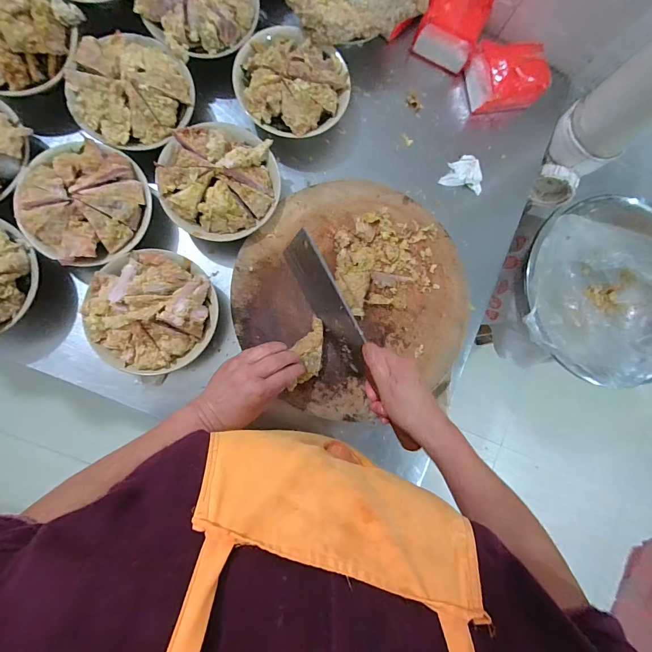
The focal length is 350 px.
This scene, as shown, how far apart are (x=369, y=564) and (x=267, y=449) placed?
10.3 cm

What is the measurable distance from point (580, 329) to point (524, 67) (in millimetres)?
447

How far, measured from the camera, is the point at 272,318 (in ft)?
1.579

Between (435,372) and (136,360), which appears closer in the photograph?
(136,360)

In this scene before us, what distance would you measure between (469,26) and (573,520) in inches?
74.92

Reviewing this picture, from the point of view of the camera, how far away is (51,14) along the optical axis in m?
0.448

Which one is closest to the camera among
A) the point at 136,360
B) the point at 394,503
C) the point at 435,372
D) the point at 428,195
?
the point at 394,503

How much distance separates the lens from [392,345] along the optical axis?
1.664 ft

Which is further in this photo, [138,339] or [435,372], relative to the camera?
[435,372]

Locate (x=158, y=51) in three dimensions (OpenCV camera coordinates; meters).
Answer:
(-0.225, -0.368, 0.467)

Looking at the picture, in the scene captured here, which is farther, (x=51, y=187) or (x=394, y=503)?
(x=51, y=187)

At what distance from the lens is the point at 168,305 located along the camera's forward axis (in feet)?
1.374

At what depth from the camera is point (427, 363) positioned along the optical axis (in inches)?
19.91

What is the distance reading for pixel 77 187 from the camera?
1.426 feet

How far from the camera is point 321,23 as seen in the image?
0.480 meters

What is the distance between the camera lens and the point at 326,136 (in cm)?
56.2

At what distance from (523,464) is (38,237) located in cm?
182.8

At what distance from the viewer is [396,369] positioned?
384 mm

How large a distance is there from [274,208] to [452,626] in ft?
1.505

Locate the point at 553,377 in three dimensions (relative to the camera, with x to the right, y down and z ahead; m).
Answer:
(0.965, 0.218, 1.481)

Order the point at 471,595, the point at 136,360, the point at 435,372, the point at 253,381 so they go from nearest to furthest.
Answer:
the point at 471,595
the point at 253,381
the point at 136,360
the point at 435,372

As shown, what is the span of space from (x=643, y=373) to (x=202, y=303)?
80.9 cm

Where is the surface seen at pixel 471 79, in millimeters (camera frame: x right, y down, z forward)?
(241, -407, 576)
